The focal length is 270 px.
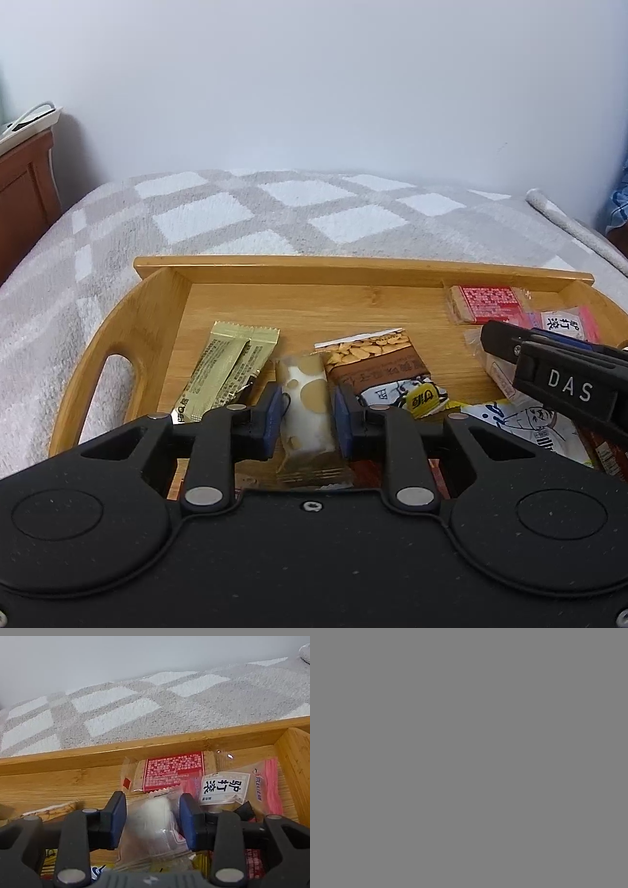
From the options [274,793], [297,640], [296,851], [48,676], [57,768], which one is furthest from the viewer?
[48,676]

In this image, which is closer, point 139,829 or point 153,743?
point 139,829

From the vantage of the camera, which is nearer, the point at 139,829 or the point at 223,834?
the point at 223,834

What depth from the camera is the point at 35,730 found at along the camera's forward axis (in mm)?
373

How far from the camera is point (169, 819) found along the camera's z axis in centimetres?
13.5

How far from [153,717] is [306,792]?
0.207 meters

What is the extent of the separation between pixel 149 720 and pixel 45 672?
0.342 metres

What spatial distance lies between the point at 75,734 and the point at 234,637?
32.7 centimetres

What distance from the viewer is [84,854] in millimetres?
70

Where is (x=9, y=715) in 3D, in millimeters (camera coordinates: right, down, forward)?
(-298, -89, 491)

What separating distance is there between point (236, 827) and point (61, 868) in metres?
0.055

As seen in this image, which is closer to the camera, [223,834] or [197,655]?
[223,834]

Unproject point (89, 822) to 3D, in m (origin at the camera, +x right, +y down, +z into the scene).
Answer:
(-0.024, 0.023, 0.099)

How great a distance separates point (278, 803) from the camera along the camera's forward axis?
0.501 ft

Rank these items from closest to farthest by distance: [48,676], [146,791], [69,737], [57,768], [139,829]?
[139,829] < [146,791] < [57,768] < [69,737] < [48,676]

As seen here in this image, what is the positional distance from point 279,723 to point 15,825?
201mm

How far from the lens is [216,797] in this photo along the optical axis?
0.159 m

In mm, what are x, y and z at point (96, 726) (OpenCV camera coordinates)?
(-74, -45, 337)

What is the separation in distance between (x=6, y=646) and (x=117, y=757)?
1.518 feet

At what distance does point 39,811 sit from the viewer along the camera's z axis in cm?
21.4

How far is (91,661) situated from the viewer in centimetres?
50.2

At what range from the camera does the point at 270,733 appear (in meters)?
0.205

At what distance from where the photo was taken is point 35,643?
486mm
